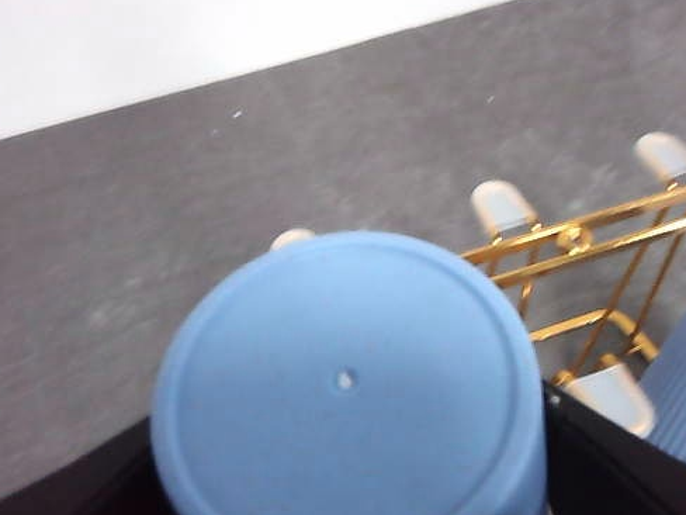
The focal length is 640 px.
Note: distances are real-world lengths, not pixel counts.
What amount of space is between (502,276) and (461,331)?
11.4 centimetres

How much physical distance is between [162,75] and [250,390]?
0.515m

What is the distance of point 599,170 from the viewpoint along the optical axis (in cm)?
48.8

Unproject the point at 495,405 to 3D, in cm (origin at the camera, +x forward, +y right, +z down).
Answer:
(8.9, 2.2, 2.1)

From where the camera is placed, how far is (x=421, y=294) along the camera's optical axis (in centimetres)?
10.2

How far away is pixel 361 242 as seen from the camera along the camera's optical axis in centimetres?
10.9

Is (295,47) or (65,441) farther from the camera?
(295,47)

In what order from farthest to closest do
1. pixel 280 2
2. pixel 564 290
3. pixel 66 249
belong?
pixel 280 2 → pixel 66 249 → pixel 564 290

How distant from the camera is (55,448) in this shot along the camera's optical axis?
363 mm

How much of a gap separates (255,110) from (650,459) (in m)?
0.515

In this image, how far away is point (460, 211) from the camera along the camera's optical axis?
46.9 centimetres

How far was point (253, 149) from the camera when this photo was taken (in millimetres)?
532

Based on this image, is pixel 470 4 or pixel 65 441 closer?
pixel 65 441

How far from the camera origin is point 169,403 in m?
0.096

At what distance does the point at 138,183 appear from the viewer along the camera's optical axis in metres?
0.511

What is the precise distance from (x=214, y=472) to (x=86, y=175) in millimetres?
481

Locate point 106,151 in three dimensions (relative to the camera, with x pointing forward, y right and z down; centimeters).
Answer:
(54.1, -19.5, -8.8)

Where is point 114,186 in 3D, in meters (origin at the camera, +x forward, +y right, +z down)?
(0.512, -0.178, -0.055)

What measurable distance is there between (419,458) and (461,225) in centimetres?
38.5

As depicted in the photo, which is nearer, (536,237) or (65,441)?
(536,237)

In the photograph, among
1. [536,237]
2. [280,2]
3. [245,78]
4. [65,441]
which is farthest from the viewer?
[245,78]

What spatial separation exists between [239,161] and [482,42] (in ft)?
0.884

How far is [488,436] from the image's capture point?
0.087 metres
